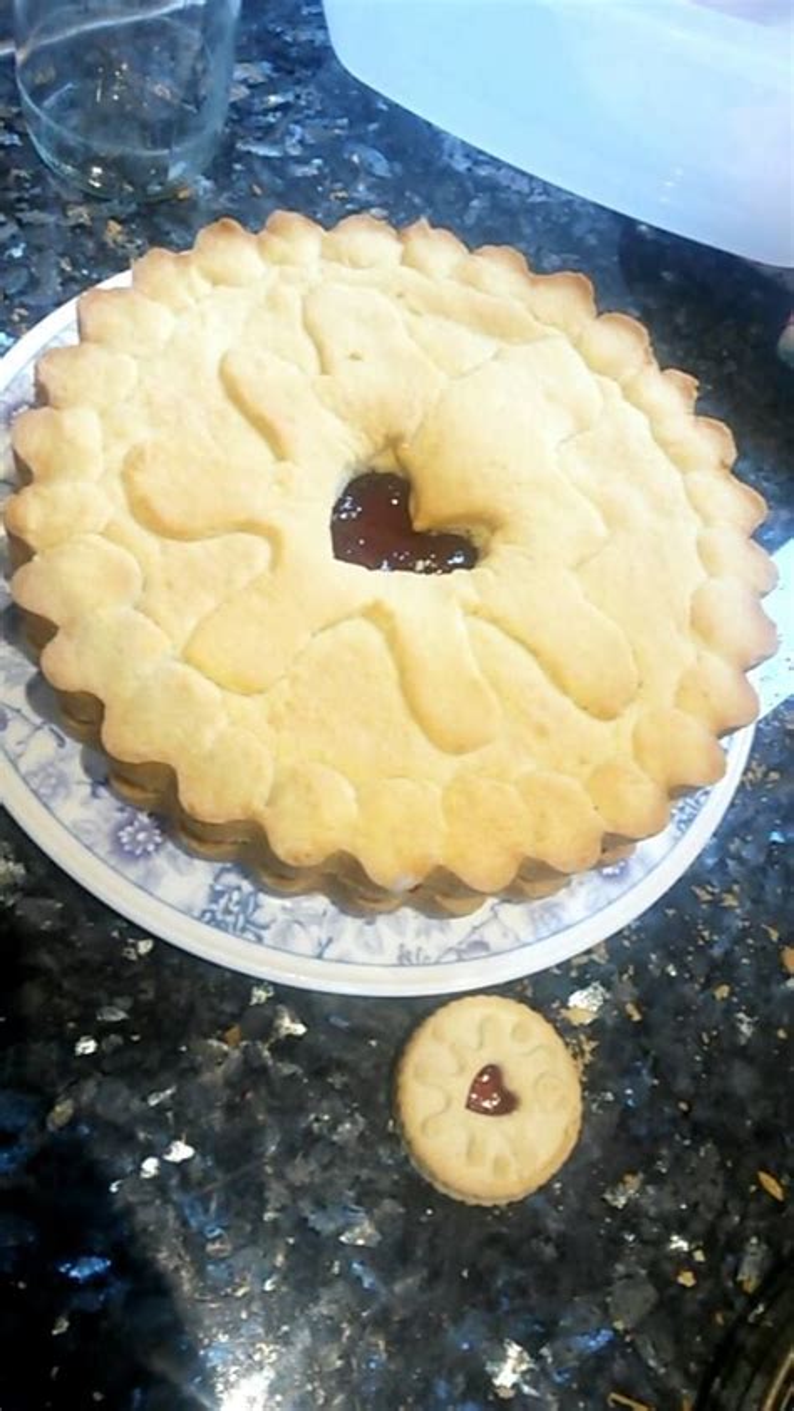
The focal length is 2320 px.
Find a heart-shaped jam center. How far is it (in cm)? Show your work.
Pixel: (391, 530)
Edge pixels: (337, 501), (473, 567)
Size in the image = √((473 - 337)² + (567 - 501)²) = 151 px
True size ≈ 4.4 cm
Depth = focal length · true size / size in the image = 2320 · 4.4 / 151 = 67.6 cm
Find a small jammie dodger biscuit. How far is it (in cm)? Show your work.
Pixel: (488, 1100)
Edge pixels: (476, 996), (500, 1204)
Size in the image = √((500 - 476)² + (1204 - 996)²) = 209 px
True size ≈ 5.7 cm
Depth = focal length · true size / size in the image = 2320 · 5.7 / 209 = 63.3 cm
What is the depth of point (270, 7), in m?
0.884
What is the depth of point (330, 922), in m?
0.656
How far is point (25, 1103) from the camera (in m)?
0.627
